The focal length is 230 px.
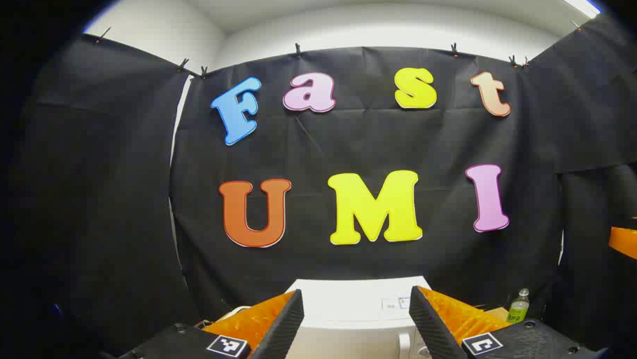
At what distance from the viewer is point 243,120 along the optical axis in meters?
0.895

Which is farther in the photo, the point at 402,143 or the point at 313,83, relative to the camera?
the point at 313,83

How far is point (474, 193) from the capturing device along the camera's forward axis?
66.6 centimetres

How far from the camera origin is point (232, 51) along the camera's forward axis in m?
1.013

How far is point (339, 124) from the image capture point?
2.733 ft

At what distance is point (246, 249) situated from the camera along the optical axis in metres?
0.796

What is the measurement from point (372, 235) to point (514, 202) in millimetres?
598

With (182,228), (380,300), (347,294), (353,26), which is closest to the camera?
(380,300)

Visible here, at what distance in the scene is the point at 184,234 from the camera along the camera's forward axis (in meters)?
0.817

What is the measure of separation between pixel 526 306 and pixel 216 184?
1.165 m

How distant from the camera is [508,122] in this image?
678mm

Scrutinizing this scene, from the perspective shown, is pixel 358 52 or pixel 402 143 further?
pixel 358 52

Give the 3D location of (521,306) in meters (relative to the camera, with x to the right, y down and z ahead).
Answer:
(0.515, 0.378, 0.308)

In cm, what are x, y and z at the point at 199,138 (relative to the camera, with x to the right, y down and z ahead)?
(-54.9, -21.5, 90.4)

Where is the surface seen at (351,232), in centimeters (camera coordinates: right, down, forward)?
(11.4, 21.1, 75.9)

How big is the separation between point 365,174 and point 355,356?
647 mm

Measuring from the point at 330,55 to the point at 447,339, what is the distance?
110.6 centimetres

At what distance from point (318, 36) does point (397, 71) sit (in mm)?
478

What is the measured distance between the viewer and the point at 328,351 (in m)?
0.328

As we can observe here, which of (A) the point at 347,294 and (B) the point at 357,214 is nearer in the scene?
(A) the point at 347,294

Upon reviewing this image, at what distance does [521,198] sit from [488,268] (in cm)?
34.6

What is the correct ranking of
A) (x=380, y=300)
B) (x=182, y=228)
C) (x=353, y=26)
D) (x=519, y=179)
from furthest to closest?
(x=353, y=26)
(x=182, y=228)
(x=519, y=179)
(x=380, y=300)

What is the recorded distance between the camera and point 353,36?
2.967ft
